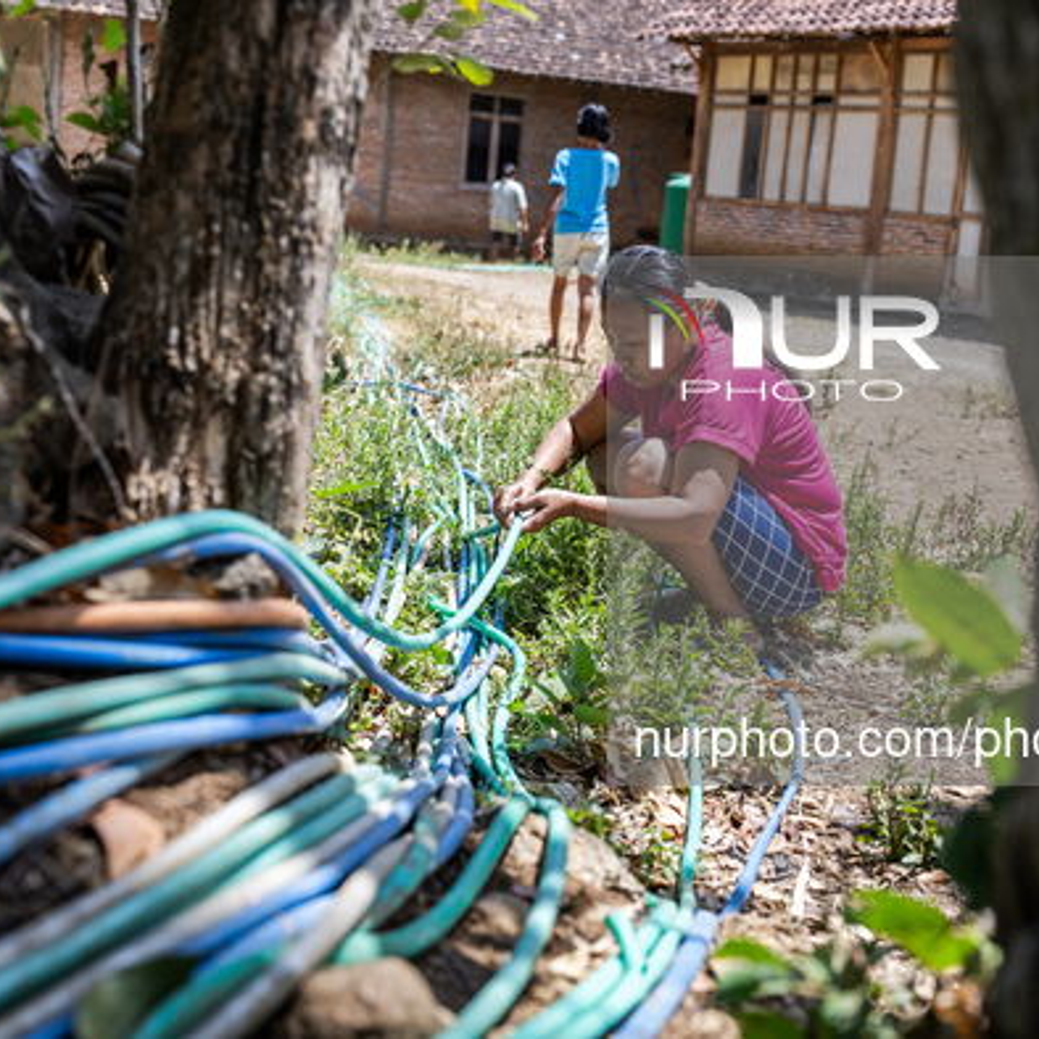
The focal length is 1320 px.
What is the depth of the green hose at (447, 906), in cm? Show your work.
Opposite edges: (334, 964), (531, 797)
True span: about 32.8 cm
Span in the image = sqrt((531 - 334)^2 + (964 - 797)^2) = 258 px
Distance from the camera = focal length * true span / span in the image = 1320 * 32.8 / 258 = 167.8 cm
